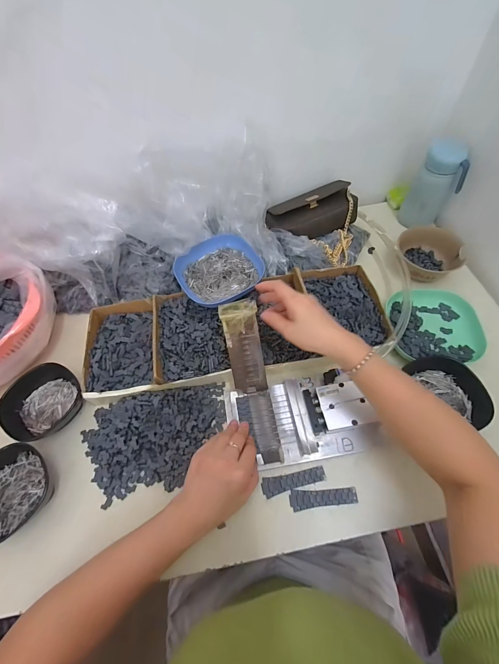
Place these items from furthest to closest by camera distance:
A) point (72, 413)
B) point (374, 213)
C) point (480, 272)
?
point (374, 213), point (480, 272), point (72, 413)

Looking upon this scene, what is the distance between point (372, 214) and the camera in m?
0.654

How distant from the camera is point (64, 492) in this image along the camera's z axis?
405 millimetres

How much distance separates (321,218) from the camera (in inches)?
21.27

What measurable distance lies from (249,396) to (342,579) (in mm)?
325

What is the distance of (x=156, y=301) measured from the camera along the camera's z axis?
0.495m

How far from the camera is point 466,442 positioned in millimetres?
266

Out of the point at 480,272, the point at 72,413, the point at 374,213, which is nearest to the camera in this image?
the point at 72,413

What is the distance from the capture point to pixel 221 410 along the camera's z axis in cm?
44.1

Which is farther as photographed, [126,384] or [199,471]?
[126,384]

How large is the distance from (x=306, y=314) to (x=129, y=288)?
0.345m

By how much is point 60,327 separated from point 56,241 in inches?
6.56

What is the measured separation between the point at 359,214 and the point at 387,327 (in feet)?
0.858

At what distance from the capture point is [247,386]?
1.405ft

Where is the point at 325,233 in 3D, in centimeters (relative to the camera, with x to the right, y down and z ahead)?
(14.9, -19.4, 56.6)

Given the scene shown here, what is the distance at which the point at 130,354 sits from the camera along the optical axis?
18.88 inches

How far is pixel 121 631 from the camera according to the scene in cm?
67.7

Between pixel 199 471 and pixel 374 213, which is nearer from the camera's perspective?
pixel 199 471

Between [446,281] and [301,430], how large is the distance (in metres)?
0.385

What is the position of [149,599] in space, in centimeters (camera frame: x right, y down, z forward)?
(-25.4, 67.9, 73.3)

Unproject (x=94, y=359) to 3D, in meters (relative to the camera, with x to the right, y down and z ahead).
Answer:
(-0.248, 0.044, 0.462)

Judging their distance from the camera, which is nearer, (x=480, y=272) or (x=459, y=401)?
(x=459, y=401)

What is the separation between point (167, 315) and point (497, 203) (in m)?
0.595
